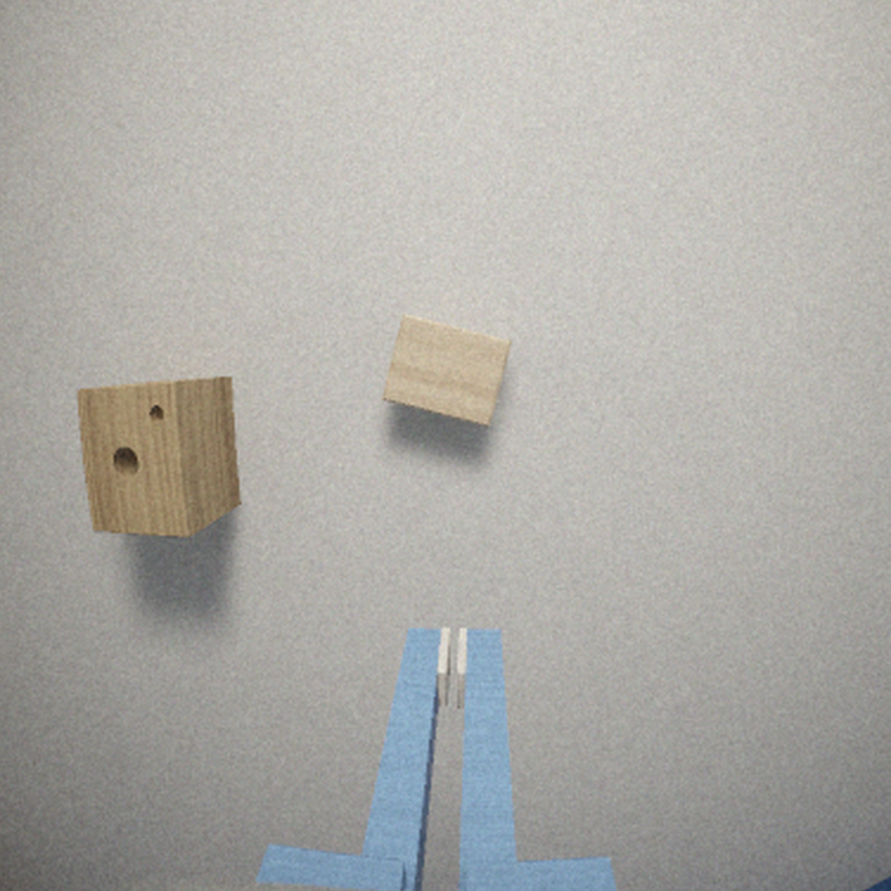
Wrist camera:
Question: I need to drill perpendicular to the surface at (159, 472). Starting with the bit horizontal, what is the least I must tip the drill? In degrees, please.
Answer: 90°

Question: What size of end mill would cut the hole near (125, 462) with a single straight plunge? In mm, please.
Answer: 14 mm

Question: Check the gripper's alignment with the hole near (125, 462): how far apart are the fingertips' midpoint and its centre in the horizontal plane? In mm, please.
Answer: 142 mm

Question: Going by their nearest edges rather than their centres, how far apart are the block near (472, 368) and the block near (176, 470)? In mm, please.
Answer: 77 mm

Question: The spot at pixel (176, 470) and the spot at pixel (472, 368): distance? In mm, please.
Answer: 126 mm

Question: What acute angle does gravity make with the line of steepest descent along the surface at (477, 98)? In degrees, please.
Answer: 90°

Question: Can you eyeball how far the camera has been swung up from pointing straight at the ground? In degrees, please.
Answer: 10°

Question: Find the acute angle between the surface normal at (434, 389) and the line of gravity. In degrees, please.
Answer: 0°

